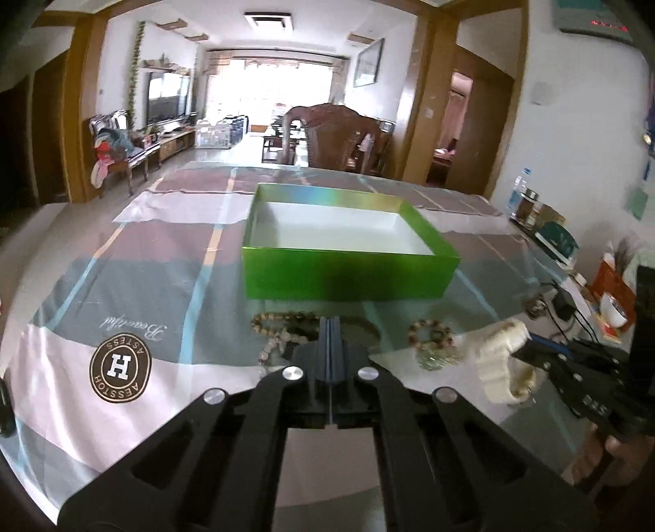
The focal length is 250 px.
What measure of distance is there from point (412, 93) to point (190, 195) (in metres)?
2.30

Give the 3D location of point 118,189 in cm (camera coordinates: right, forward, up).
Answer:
(-256.8, 220.3, 85.9)

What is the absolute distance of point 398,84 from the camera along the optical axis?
7.923 ft

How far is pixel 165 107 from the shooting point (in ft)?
10.41

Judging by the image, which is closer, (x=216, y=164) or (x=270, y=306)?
(x=270, y=306)

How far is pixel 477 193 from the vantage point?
2.77 meters

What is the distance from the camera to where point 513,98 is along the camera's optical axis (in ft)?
2.89

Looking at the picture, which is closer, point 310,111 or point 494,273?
point 494,273

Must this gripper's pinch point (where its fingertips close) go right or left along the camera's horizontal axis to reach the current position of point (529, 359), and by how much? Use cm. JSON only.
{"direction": "right", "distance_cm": 14.9}

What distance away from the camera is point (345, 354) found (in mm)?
96

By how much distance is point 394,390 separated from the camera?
70 millimetres

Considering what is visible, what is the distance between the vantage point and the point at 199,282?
0.29 metres

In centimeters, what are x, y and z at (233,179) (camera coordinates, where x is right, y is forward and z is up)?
(-24.8, 60.8, 21.2)

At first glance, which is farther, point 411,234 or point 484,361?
point 411,234

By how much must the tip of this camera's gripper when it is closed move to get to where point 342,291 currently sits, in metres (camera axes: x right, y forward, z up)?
(0.017, 0.165, -0.002)

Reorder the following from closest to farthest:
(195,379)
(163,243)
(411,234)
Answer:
(195,379), (163,243), (411,234)

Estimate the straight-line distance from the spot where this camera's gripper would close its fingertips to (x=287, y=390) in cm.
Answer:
5.9

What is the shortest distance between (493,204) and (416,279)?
1213mm

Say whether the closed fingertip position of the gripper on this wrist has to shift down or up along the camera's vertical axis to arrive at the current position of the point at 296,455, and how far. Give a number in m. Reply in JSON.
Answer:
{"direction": "down", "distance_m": 0.117}

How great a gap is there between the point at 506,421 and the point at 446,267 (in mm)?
213

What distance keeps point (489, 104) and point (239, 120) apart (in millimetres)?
4496

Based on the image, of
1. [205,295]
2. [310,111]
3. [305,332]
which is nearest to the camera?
[305,332]

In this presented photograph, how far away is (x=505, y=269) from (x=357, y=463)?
506 mm

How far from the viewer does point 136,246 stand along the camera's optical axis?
1.035 feet

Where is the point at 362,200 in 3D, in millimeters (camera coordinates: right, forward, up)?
(63, 450, 108)

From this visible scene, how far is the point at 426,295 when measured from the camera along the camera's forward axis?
1.090 ft

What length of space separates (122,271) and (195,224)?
165 mm
